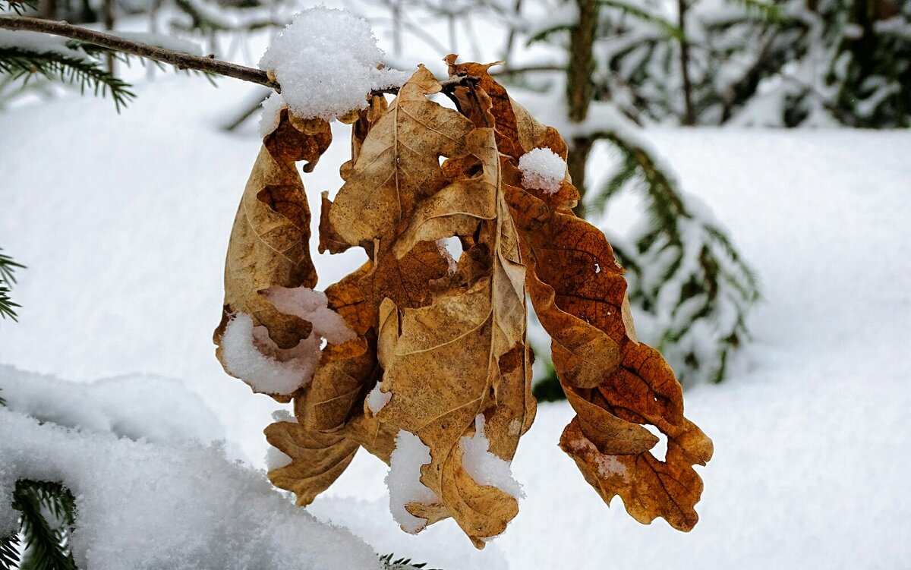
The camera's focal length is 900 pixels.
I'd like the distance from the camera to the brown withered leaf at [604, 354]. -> approximately 226 millimetres
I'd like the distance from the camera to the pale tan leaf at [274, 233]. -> approximately 237 millimetres
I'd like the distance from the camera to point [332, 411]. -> approximately 244 millimetres
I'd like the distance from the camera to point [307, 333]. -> approximately 247 millimetres
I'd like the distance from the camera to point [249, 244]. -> approximately 239 millimetres
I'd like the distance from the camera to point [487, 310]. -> approximately 211 millimetres
